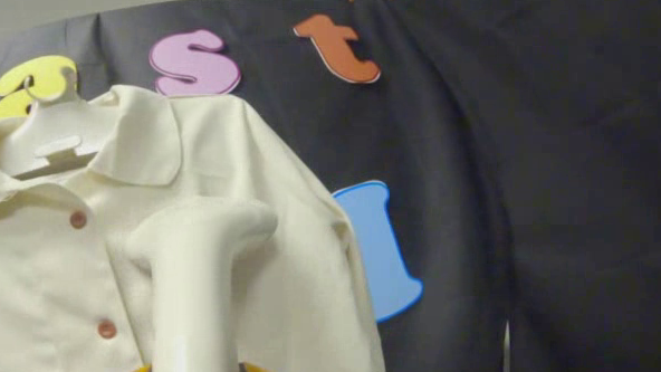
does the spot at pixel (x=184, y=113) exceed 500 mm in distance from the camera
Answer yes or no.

No

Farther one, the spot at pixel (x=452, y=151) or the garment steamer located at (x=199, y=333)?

The spot at pixel (x=452, y=151)

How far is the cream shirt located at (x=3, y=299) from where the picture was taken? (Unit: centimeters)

~17.4 cm

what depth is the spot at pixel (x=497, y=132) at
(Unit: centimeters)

~87.8 cm

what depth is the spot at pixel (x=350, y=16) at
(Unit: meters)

~1.027 m

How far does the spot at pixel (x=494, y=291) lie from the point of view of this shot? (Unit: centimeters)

~75.0 cm

